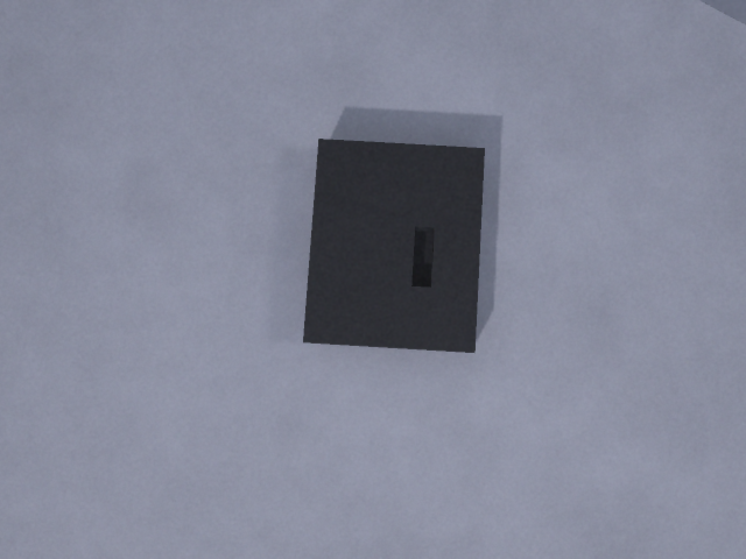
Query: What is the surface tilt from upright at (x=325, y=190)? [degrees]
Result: 90 deg.
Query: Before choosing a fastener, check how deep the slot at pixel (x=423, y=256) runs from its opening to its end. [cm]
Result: 1.1 centimetres.
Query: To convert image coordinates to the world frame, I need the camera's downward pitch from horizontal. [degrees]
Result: 83 deg.
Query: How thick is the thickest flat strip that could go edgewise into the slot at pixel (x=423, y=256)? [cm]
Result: 0.9 centimetres.
